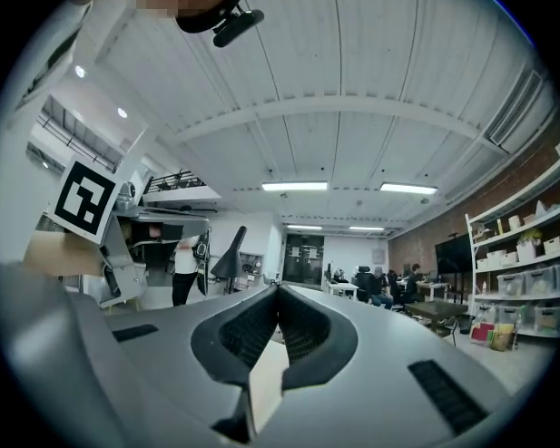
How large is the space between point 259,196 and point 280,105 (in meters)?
2.563

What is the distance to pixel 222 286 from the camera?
11.061 feet

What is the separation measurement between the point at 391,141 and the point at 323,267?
14.117 ft

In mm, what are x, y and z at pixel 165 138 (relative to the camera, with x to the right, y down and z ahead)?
(-1954, -1448, 1677)

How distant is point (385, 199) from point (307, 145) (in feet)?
7.936

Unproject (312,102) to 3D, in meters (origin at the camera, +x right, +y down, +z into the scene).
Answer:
(0.354, -1.320, 1.154)

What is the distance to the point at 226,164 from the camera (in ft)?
8.299

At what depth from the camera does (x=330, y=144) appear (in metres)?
1.778

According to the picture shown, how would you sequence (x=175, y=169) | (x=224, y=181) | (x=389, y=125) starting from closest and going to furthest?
(x=389, y=125)
(x=224, y=181)
(x=175, y=169)

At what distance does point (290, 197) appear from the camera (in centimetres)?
347.8

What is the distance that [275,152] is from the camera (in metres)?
2.110

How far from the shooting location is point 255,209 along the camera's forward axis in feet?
14.656

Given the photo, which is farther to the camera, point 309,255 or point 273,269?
point 309,255

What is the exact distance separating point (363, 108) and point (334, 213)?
329.4cm

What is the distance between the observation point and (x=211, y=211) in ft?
15.566

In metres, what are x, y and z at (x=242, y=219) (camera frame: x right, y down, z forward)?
(-1.237, -0.163, 4.444)

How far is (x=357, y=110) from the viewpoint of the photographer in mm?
1049

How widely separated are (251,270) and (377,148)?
3904 millimetres

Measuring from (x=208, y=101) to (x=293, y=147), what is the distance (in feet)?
4.527

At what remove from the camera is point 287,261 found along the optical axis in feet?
16.549

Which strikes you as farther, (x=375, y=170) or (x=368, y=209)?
(x=368, y=209)

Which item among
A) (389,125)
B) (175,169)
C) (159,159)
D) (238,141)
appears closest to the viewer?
(389,125)
